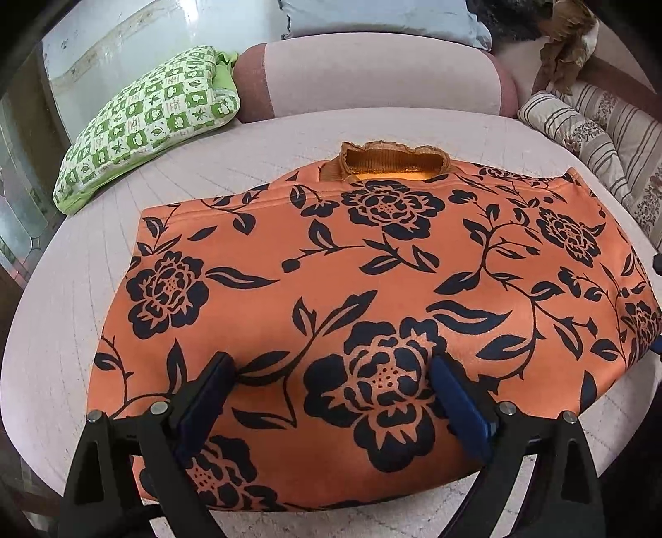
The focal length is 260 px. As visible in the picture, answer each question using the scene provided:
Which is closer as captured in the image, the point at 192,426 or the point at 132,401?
the point at 192,426

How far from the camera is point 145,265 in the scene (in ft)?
0.544

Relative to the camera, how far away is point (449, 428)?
0.087 m

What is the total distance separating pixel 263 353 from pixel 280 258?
0.062 m

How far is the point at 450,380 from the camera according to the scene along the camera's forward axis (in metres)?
0.088

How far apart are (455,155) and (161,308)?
1.190 feet

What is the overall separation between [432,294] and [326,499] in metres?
0.110

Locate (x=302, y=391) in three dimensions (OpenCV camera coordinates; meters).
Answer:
(-0.011, 0.047, 0.104)

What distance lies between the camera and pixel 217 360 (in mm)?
100

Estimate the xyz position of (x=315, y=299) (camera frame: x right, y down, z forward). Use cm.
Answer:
(-0.7, 0.8, 13.1)

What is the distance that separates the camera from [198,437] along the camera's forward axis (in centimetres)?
6.9

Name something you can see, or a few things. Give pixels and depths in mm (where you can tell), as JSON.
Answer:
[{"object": "green pillow", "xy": [153, 120], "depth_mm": 334}, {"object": "bed", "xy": [62, 331]}]

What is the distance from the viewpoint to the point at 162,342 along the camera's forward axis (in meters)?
0.121

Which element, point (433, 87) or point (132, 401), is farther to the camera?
point (433, 87)

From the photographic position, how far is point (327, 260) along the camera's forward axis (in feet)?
0.488

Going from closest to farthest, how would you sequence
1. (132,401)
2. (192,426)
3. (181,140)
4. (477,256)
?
(192,426) → (132,401) → (477,256) → (181,140)

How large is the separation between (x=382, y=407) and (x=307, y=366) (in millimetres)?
38

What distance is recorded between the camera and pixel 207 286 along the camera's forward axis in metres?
0.146
